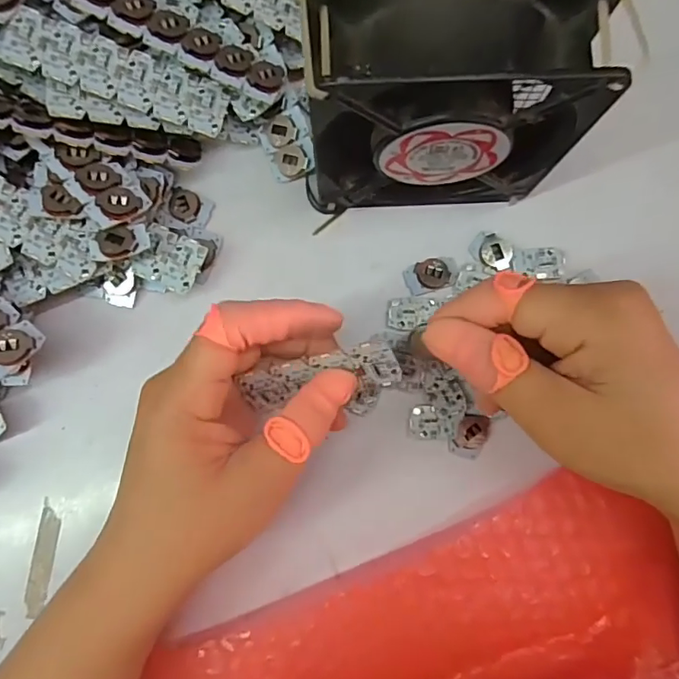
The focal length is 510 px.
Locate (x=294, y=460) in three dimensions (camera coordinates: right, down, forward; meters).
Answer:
(-0.018, 0.048, 0.203)

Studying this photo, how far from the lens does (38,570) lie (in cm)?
27.2

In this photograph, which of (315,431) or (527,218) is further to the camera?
(527,218)

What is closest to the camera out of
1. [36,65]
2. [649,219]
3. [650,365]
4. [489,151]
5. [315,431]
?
[650,365]

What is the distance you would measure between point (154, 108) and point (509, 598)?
298mm

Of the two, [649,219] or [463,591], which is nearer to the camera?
[463,591]

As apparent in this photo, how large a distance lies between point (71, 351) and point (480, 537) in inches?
9.31

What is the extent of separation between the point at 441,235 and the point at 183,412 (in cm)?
18.0

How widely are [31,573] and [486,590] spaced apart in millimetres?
232

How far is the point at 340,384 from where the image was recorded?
0.217 metres

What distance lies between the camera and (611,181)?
29.8 cm

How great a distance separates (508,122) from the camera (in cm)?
21.0

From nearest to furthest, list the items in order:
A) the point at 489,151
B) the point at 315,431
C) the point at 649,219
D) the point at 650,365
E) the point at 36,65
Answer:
1. the point at 650,365
2. the point at 315,431
3. the point at 489,151
4. the point at 36,65
5. the point at 649,219

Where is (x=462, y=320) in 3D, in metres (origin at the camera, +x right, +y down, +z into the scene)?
(0.050, -0.008, 0.205)

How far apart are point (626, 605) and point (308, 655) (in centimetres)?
15.6

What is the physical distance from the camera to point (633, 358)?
0.581 ft

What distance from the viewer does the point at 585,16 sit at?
19.3 cm

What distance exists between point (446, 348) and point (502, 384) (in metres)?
0.027

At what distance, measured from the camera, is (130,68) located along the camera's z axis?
0.266 meters

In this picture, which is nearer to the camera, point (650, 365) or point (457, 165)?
point (650, 365)

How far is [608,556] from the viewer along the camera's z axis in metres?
0.240

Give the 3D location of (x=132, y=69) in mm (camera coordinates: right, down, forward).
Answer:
(-108, -141, 266)

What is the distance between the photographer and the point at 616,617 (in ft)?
0.814
